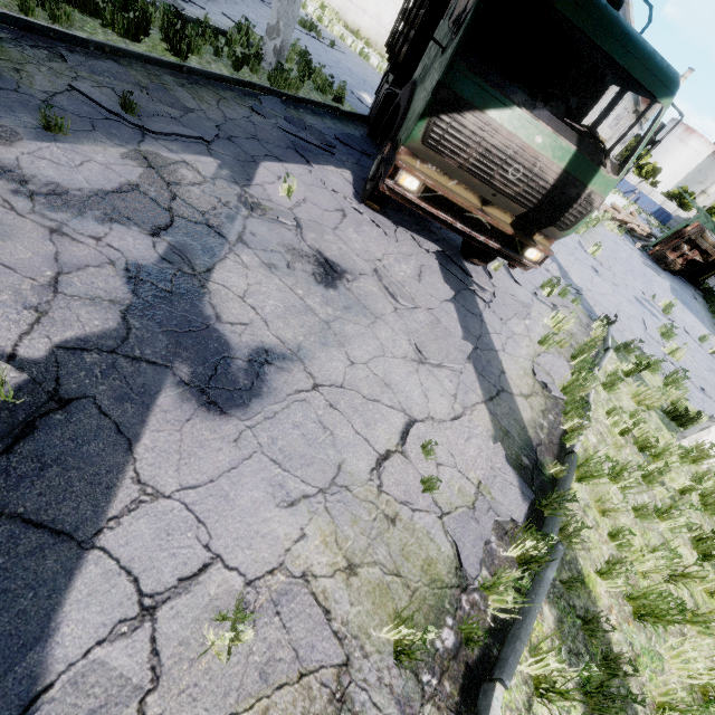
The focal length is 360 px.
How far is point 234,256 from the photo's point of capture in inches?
158

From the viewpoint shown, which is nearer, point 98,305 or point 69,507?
point 69,507

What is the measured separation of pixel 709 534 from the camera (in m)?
5.08

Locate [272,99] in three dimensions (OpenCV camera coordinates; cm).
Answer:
(-185, -558, 775)

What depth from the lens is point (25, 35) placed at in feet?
15.9

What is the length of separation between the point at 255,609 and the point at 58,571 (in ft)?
3.40

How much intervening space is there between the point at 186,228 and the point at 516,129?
416 centimetres

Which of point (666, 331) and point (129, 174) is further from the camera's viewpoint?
point (666, 331)

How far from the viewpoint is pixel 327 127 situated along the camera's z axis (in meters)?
8.60

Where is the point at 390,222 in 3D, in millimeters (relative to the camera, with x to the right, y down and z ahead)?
(617, -2520, 6691)

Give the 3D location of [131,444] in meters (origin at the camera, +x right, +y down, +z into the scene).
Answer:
(-1.49, 0.57, 2.36)

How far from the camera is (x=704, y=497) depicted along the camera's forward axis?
562 centimetres

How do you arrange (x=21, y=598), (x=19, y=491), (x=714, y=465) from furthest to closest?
(x=714, y=465), (x=19, y=491), (x=21, y=598)

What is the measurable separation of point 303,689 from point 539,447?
3665 mm

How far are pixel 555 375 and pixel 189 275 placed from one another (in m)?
5.62

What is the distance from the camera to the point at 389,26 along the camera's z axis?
73.4ft

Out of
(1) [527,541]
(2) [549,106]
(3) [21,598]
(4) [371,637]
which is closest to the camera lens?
(3) [21,598]

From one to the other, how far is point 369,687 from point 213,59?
10.7 metres

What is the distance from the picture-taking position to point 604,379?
693cm

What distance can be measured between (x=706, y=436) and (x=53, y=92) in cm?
1108

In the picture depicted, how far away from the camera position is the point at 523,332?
649 cm

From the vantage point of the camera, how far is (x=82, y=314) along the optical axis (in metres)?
2.76

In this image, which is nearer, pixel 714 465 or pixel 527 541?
pixel 527 541
